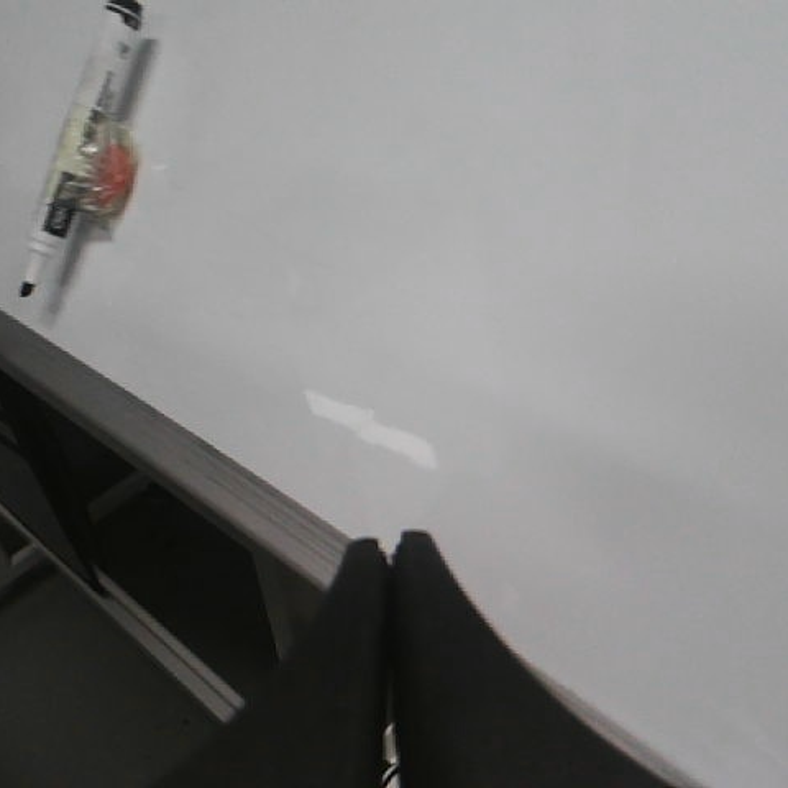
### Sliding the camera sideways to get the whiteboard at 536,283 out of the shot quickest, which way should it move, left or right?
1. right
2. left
2.

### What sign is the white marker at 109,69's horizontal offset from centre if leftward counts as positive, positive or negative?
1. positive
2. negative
1.

